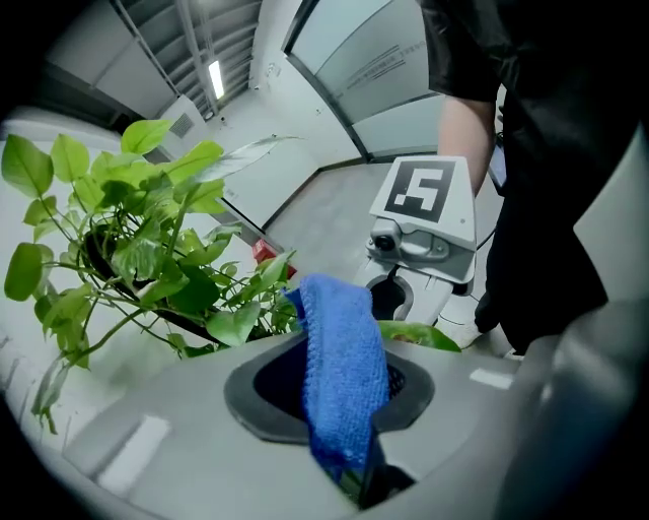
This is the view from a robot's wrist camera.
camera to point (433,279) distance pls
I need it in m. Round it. 0.11 meters.
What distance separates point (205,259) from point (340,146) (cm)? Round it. 359 centimeters.
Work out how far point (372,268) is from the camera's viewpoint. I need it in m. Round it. 0.15 meters.
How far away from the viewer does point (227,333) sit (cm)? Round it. 15 centimeters.
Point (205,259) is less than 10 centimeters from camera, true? No.
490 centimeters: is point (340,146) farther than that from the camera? No.
